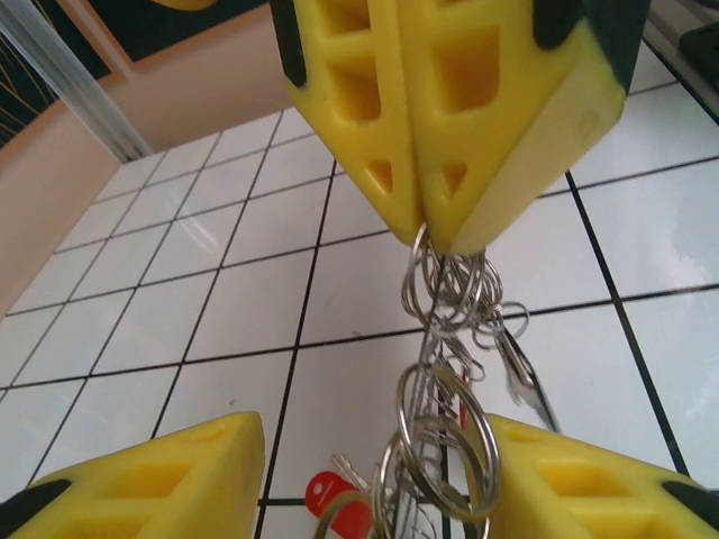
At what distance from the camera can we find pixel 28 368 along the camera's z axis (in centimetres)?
41.4

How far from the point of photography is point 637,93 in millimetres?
354

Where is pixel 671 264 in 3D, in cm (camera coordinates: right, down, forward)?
(17.5, -0.4, 24.6)

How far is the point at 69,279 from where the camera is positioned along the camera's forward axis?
50.7 centimetres

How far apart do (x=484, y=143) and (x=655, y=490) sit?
0.055m

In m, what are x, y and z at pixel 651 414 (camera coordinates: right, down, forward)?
(0.134, 0.065, 0.201)

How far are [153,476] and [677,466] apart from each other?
0.208m

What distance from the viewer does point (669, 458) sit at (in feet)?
0.616

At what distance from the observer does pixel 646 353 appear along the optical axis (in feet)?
0.720

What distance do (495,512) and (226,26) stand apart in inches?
27.01

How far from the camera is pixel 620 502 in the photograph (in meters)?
0.060

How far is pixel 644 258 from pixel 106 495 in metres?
0.281

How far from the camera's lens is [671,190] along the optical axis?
0.917 feet

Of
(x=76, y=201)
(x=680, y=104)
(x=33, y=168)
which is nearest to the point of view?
(x=680, y=104)

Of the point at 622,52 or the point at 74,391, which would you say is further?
the point at 74,391

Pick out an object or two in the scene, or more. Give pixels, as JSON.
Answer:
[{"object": "keyring", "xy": [440, 294]}]

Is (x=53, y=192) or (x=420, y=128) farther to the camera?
(x=53, y=192)

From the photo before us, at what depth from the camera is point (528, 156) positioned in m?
0.066
